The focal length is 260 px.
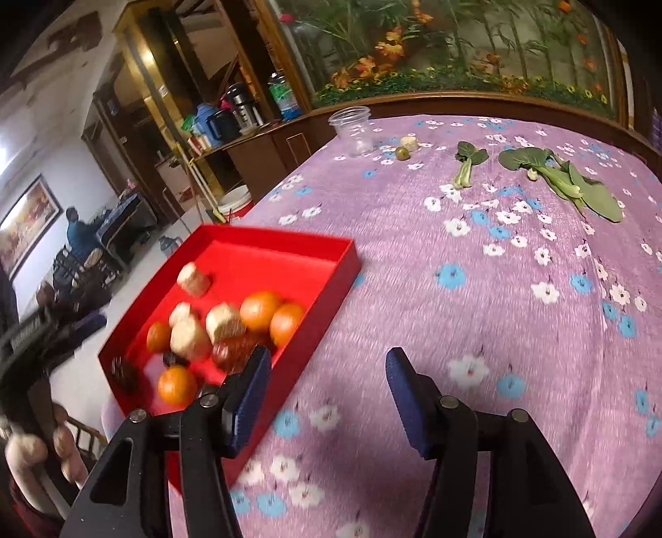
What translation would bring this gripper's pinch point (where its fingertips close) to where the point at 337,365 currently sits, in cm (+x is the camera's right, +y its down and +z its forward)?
(0.6, 2.0, 4.4)

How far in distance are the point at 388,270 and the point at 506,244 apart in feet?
0.388

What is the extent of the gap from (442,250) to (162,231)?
3.824 m

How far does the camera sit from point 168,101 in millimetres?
1297

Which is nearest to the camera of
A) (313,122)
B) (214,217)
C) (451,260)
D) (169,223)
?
(451,260)

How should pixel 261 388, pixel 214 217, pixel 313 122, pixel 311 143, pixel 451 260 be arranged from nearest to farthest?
pixel 261 388
pixel 451 260
pixel 313 122
pixel 311 143
pixel 214 217

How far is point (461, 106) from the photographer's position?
2.730 ft

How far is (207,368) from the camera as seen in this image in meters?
0.199

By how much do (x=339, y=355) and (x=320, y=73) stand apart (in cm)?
151.4

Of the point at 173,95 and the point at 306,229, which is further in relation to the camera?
the point at 173,95

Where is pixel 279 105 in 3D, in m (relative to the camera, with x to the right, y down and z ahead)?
(-0.278, -1.052, 1.194)

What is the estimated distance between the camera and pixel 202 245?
1.068ft

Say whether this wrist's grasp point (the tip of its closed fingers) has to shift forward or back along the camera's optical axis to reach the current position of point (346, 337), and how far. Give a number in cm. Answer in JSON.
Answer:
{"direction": "forward", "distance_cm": 5.8}

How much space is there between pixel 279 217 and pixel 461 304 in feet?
0.877

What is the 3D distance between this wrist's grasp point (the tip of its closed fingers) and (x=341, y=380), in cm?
4.6

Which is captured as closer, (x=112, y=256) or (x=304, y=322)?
(x=304, y=322)

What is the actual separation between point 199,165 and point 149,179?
1.795 meters

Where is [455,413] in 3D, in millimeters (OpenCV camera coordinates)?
(41, 41, 66)

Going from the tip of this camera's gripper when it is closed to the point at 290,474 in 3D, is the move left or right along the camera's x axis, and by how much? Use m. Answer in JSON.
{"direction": "left", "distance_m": 0.025}

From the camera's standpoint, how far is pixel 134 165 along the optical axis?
2415 millimetres

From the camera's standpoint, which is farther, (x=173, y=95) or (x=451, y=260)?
(x=173, y=95)

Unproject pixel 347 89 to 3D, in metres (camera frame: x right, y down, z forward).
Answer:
(0.110, -1.043, 1.052)

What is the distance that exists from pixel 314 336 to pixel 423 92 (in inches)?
50.87

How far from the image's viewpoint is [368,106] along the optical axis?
104.4cm

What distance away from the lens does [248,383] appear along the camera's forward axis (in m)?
0.085

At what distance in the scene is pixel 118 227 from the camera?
98.69 inches

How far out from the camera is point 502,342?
0.141 metres
